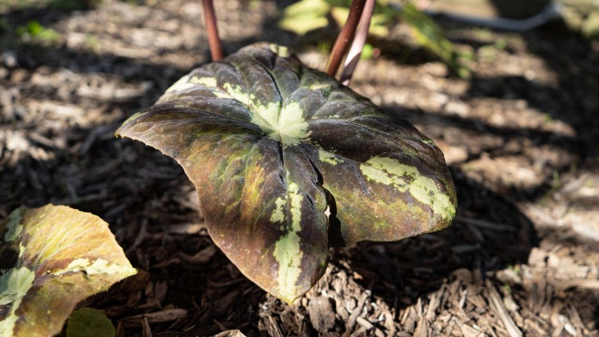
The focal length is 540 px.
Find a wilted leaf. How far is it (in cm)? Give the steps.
Location: (294, 164)
Endpoints: (145, 110), (448, 223)
Size in pixels = sqrt((448 - 145)^2 + (223 - 110)^2) = 323 px
Physical size: about 18.0 cm
Distance = focal length * physical size / size in pixels = 540 * 18.0 / 323 = 30.1 cm
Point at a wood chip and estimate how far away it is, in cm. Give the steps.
Location: (156, 316)
Endpoints: (122, 321), (187, 312)
Size in pixels = sqrt((187 - 122)^2 + (321 - 312)^2) = 66 px
Physical size: about 4.2 cm
Distance = focal length * physical size / size in pixels = 540 * 4.2 / 66 = 34.4 cm
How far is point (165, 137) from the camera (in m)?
0.300
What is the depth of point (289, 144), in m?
0.317
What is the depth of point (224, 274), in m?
0.387
